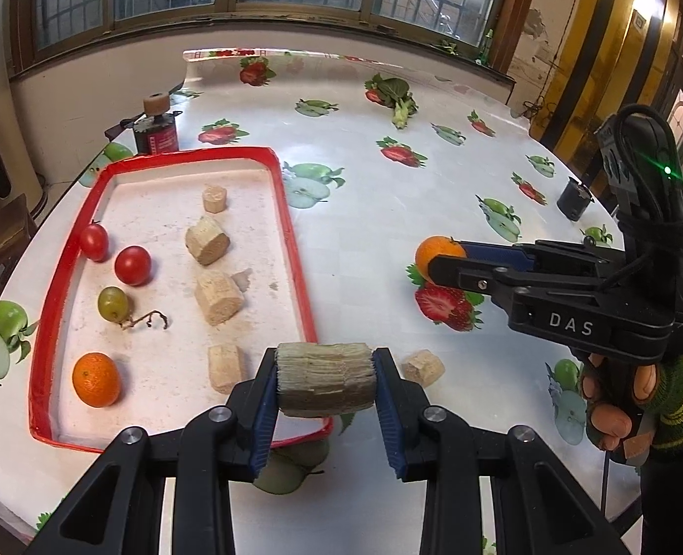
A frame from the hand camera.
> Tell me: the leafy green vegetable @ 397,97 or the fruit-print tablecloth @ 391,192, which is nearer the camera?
the fruit-print tablecloth
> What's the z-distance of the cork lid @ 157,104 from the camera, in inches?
10.3 in
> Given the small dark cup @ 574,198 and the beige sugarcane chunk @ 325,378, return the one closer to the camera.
the beige sugarcane chunk
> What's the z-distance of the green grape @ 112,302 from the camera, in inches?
6.9 in
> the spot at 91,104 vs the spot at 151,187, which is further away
the spot at 91,104
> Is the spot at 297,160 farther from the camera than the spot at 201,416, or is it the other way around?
the spot at 297,160
